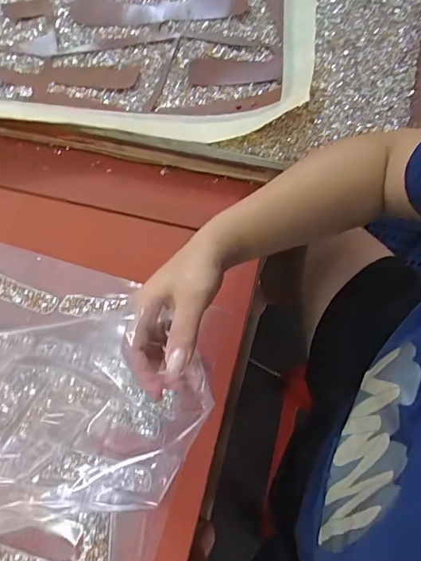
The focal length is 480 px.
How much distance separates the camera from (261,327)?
3.590ft

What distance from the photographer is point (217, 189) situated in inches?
21.84

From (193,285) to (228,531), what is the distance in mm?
953

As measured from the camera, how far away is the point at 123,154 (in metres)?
0.56

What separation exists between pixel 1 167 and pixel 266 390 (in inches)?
32.36

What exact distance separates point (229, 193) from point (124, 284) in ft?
0.52

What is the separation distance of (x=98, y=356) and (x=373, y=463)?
29.7 centimetres

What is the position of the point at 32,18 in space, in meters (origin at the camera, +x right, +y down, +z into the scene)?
(-0.237, -0.351, 0.636)

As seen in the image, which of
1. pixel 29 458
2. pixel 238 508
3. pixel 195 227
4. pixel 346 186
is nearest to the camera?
pixel 346 186

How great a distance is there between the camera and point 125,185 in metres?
0.57

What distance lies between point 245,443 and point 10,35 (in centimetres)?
97.2

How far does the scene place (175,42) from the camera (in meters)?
0.61

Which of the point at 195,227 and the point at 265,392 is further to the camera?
the point at 265,392

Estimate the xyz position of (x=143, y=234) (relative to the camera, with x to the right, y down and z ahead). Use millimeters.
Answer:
(-77, -54, 553)

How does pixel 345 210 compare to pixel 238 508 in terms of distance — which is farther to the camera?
pixel 238 508

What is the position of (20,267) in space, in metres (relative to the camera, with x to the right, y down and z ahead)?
(-0.214, -0.015, 0.548)

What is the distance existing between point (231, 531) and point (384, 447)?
92.3 cm

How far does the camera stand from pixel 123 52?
0.60 m

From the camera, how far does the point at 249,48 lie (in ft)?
1.94

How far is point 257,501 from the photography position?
1.15m

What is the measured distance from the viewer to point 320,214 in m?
0.44

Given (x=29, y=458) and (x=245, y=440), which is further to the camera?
(x=245, y=440)

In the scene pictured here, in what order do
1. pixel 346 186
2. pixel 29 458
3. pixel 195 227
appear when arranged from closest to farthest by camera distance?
pixel 346 186 < pixel 29 458 < pixel 195 227
